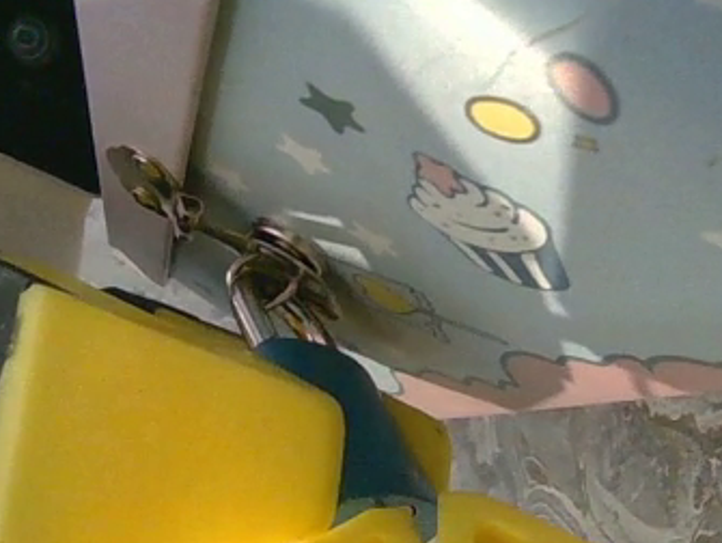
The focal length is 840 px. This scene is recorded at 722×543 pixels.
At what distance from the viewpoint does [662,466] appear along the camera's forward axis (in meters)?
0.179

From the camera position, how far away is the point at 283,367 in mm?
104

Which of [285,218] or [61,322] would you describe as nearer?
[61,322]

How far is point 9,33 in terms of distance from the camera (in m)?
0.148

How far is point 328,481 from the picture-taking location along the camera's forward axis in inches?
3.68

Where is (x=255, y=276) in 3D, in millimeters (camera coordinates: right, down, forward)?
(-15, 1, 124)

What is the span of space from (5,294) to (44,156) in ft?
0.217

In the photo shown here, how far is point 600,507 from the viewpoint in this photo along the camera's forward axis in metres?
0.200

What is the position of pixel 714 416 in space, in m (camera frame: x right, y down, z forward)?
(0.071, 0.029, 0.165)

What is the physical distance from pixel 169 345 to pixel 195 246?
45 mm

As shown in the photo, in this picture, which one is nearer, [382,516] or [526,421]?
[382,516]

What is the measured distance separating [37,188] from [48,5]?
35mm

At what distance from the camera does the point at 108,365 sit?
0.092 metres

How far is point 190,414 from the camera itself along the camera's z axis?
0.300 feet

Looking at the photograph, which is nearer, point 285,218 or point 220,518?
point 220,518

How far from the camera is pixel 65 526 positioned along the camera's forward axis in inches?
3.43
